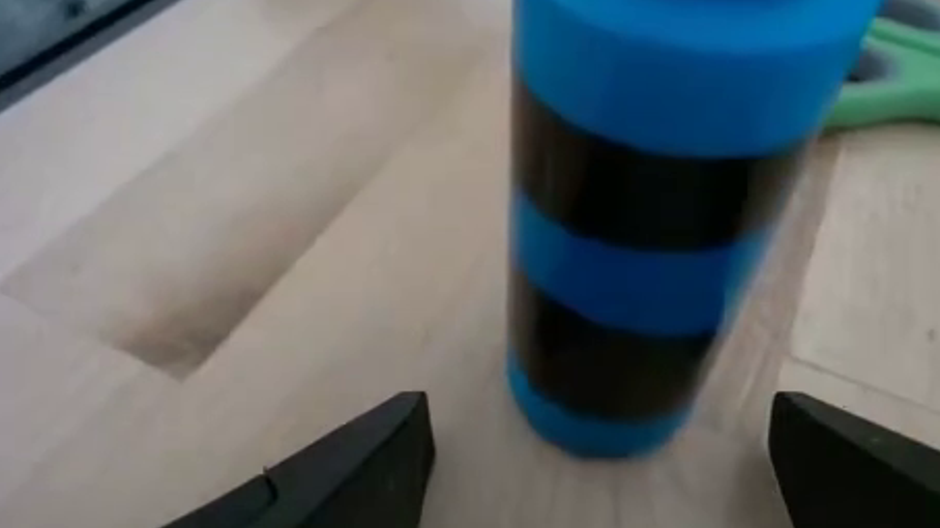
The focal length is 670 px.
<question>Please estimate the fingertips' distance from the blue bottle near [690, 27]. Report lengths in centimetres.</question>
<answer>The blue bottle near [690, 27] is 6.9 centimetres away.</answer>
